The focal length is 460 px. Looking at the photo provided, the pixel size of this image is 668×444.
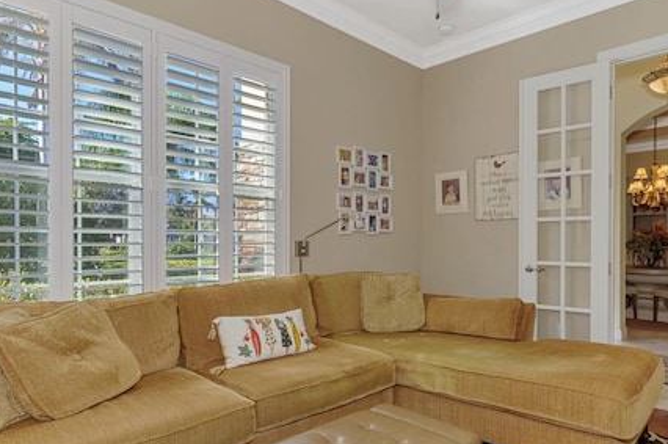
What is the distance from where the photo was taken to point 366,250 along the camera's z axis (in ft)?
12.9

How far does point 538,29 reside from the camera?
3741 mm

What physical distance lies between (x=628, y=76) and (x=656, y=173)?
2.27 meters

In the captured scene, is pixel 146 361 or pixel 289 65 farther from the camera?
pixel 289 65

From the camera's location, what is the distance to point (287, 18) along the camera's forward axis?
3402 mm

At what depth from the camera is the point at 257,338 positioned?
2430 millimetres

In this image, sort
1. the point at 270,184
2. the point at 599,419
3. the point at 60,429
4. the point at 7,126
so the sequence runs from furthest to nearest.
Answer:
the point at 270,184, the point at 7,126, the point at 599,419, the point at 60,429

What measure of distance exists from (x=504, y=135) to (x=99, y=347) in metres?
3.40

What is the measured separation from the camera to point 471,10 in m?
3.69

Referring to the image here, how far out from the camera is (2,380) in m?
1.63

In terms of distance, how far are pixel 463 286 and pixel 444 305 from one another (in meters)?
1.05

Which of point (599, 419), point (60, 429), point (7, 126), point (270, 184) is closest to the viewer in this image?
point (60, 429)

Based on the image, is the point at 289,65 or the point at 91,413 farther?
the point at 289,65

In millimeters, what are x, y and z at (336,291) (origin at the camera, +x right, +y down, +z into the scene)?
(21, 484, 3183)

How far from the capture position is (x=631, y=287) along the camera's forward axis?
594cm

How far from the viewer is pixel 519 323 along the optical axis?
2.84 metres

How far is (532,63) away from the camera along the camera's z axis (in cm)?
379

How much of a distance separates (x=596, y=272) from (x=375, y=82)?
2.36m

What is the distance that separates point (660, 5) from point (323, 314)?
315cm

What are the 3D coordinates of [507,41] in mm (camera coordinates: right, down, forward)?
(1481, -1530, 3924)

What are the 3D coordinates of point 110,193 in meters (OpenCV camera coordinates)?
(-1.19, -0.15, 2.50)

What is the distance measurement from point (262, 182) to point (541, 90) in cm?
237

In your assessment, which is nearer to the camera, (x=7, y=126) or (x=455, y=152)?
(x=7, y=126)
